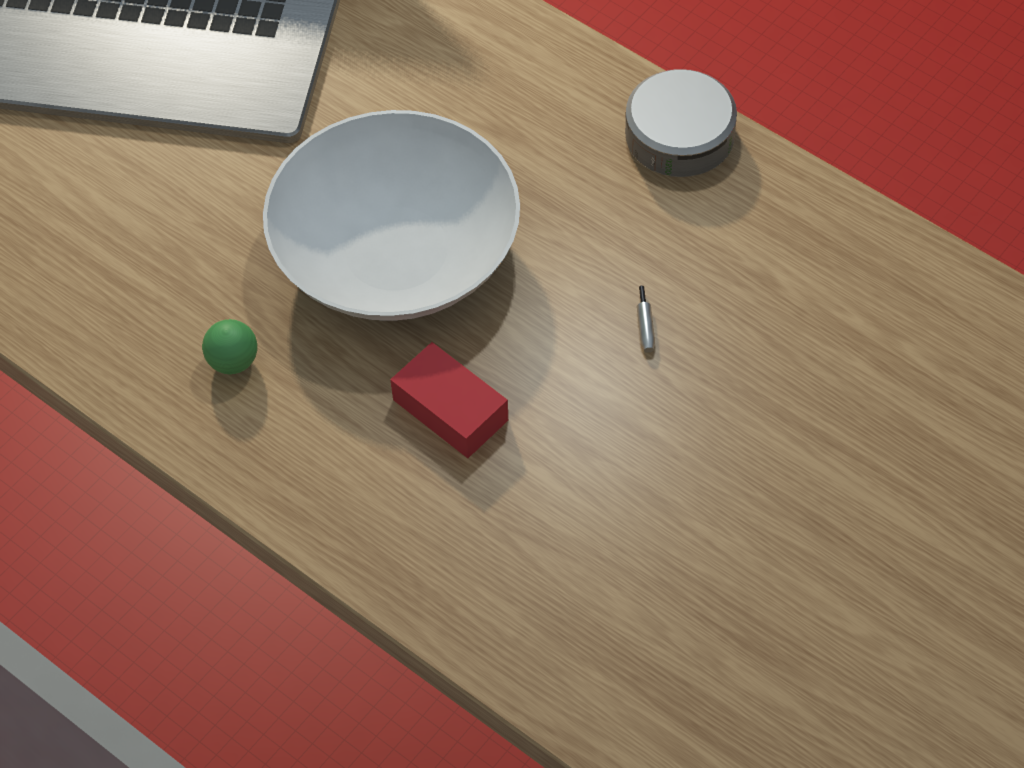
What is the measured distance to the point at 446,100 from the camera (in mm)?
1698

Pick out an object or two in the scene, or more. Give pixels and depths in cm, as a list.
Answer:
- ball (229, 346): 153.2 cm
- bowl (391, 214): 163.3 cm

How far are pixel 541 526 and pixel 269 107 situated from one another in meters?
0.426

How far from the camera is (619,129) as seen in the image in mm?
1677

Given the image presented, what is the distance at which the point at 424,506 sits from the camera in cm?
149.9

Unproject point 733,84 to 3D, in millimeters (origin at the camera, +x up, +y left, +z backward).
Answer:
(389, -288, -2787)

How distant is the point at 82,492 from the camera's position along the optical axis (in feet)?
8.137

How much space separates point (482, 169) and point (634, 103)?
13.1cm

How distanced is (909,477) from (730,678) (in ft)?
0.664

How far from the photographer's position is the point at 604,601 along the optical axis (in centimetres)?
145.6

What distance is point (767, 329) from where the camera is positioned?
1572mm

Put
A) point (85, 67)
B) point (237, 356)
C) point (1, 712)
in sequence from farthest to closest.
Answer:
point (85, 67), point (237, 356), point (1, 712)

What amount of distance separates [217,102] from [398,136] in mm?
158

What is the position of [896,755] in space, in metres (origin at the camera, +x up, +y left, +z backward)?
(-0.241, -0.249, -1.390)

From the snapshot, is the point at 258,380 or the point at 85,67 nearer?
the point at 258,380

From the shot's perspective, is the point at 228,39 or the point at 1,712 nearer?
the point at 1,712

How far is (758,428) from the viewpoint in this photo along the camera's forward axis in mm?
1527

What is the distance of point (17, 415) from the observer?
8.331 ft
